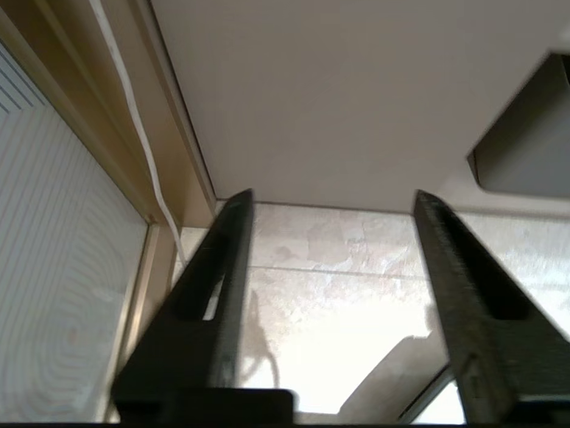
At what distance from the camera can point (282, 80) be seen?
476 mm

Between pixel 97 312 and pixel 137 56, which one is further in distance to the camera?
pixel 97 312

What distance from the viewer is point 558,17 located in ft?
1.188

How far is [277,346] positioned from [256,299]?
0.309ft

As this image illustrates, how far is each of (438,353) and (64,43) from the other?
2.345 ft

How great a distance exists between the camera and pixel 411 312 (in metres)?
0.737

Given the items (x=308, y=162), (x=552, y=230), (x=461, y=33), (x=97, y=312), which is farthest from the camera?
(x=552, y=230)

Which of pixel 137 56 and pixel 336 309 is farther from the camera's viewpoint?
pixel 336 309

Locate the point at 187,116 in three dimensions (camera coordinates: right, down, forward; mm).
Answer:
(-136, -134, 558)

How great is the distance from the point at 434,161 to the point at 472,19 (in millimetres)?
266

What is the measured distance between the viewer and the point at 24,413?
39.4cm

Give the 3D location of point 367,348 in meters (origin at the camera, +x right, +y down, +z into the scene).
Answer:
(0.148, 0.242, 0.712)

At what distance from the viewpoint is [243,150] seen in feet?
2.066

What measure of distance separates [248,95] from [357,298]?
43.2cm

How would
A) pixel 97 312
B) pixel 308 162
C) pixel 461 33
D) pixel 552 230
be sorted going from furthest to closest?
pixel 552 230
pixel 308 162
pixel 97 312
pixel 461 33

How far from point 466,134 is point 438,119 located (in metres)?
0.055

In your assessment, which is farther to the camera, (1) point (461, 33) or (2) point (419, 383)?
(2) point (419, 383)

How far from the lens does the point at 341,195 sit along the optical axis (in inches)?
29.57

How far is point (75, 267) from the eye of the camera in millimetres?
465

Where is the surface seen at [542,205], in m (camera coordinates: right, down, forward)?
(0.521, -0.017, 0.787)

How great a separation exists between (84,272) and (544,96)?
67.4cm

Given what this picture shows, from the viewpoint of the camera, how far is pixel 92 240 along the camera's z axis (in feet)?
1.640

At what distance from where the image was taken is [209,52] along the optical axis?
442 millimetres
